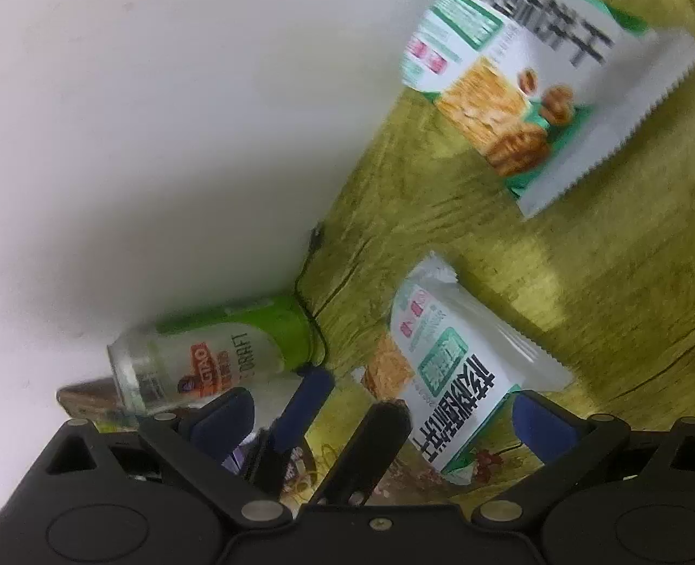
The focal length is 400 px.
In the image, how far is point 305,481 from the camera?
0.392m

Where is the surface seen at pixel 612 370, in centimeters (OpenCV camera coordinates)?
(10.9, 3.6, 14.0)

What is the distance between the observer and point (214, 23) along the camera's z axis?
4.95 inches

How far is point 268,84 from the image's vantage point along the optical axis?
0.166 meters

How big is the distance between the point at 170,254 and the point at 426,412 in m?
0.176

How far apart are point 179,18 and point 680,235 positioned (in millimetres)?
198

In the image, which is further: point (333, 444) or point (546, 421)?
point (333, 444)

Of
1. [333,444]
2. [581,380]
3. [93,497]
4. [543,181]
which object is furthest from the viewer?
[333,444]

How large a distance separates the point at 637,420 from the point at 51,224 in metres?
0.286

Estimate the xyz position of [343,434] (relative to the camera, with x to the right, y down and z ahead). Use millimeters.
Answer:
(-5, 131, 334)

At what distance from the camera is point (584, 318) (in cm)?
14.8

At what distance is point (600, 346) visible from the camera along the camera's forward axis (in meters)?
0.143

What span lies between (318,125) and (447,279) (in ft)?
0.345

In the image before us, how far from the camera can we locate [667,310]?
0.383 ft

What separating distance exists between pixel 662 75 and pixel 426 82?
0.096 m

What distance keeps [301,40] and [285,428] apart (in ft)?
0.687

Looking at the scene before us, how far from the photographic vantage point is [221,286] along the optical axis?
0.298 metres

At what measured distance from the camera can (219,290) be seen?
301 mm

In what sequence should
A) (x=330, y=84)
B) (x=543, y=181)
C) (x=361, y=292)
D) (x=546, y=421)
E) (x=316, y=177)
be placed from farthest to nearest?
(x=361, y=292)
(x=316, y=177)
(x=330, y=84)
(x=543, y=181)
(x=546, y=421)

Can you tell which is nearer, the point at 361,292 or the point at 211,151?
the point at 211,151

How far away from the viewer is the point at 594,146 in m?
0.113

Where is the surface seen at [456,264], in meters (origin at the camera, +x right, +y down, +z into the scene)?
(0.055, -0.009, 0.202)

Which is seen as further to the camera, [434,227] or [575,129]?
[434,227]
